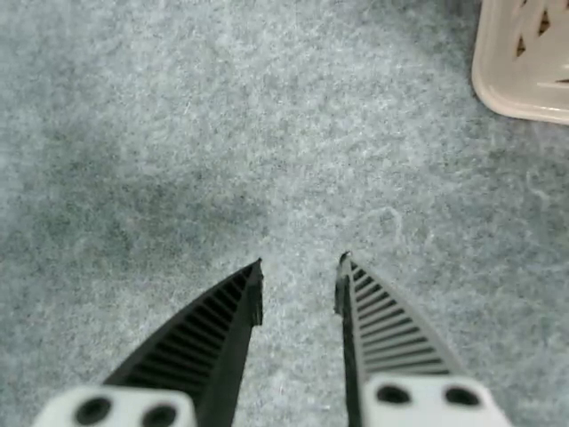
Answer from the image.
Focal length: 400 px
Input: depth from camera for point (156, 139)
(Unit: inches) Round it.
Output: Approx. 7in
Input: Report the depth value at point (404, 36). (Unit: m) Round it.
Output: Approx. 0.17m
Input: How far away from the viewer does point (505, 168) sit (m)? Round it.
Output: Approx. 0.16m
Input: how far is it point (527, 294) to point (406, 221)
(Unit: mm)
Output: Approx. 55mm
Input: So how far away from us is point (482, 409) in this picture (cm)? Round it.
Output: Approx. 7cm
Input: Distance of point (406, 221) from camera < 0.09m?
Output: No
